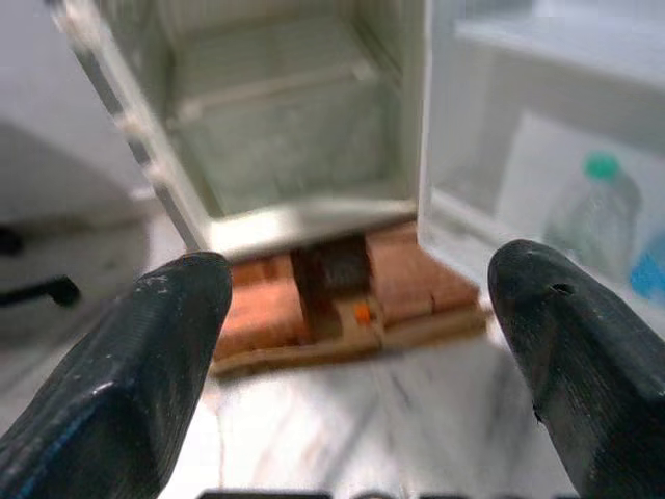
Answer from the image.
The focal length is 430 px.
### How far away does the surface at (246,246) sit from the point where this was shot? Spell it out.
Seventy-nine centimetres.

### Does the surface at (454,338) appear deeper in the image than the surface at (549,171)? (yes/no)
Yes.

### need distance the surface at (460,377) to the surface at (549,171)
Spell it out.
Forty-eight centimetres.

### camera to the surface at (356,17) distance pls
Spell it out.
Seventy-eight centimetres.

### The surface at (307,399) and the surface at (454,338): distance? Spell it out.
Thirty-three centimetres.

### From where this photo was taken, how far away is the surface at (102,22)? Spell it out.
Forty-nine centimetres.

